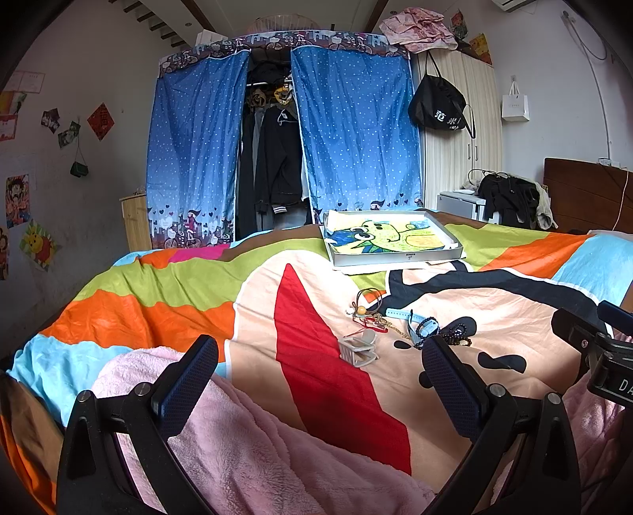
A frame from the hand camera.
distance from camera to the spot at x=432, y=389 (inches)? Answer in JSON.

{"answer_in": 10.5}

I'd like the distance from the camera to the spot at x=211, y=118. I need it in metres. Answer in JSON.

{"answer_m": 1.055}

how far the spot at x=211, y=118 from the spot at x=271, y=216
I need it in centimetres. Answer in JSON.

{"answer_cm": 68.3}

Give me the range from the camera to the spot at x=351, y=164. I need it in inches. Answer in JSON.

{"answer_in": 48.4}

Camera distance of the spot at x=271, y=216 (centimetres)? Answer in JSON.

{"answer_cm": 137.3}

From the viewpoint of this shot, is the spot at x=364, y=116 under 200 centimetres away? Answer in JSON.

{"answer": true}

